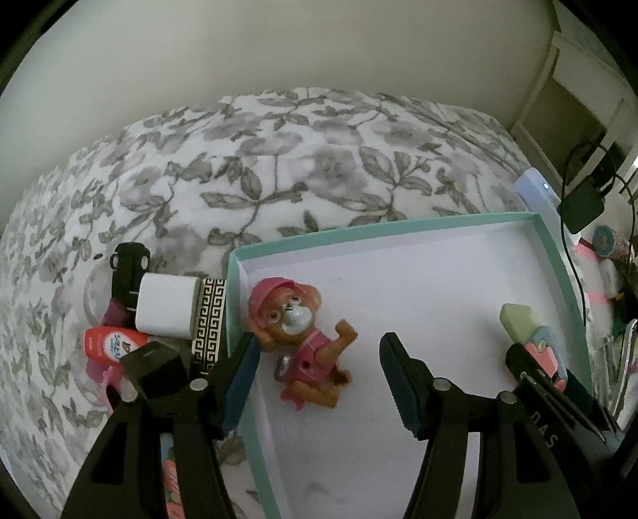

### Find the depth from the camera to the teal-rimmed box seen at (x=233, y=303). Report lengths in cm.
13.3 cm.

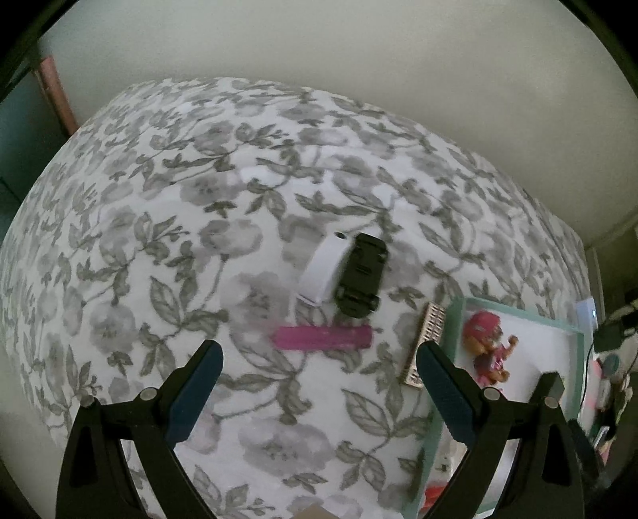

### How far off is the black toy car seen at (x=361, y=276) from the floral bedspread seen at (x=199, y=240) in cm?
16.2 cm.

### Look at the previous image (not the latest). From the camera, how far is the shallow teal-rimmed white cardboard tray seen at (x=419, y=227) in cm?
16.1 cm.

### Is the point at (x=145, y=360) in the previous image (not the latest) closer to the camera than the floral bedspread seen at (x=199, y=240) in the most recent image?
Yes.

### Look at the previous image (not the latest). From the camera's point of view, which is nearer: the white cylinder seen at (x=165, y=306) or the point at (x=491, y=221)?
The white cylinder seen at (x=165, y=306).

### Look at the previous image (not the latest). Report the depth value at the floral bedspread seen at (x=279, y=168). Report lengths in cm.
20.3 cm.

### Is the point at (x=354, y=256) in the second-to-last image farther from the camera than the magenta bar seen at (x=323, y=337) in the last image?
No.

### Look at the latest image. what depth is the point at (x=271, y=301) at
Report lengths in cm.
21.2 cm.

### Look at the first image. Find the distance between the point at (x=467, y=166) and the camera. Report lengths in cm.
22.3 cm.

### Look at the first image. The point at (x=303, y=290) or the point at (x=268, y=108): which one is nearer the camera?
The point at (x=303, y=290).

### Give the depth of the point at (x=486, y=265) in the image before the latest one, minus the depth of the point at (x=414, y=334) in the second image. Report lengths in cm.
-4.3 cm.

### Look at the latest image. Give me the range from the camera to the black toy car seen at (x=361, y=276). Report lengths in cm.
20.6 cm.

